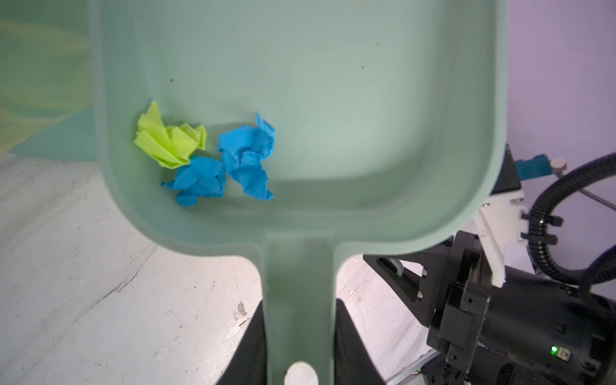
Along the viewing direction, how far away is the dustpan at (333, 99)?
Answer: 9.9 cm from the camera.
